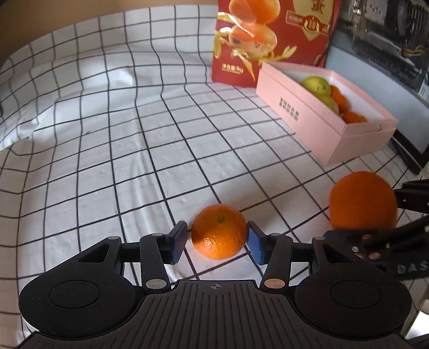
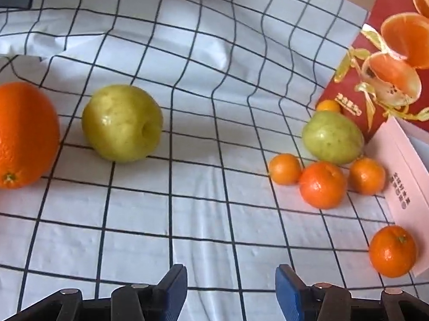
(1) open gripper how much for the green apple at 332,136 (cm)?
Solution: Best guess: 6.6 cm.
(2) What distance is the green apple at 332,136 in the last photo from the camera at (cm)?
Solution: Close to 31.5 cm.
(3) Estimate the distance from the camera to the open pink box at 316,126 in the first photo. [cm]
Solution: 22.8 cm from the camera.
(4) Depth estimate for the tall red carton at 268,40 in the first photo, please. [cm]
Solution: Approximately 28.5 cm.
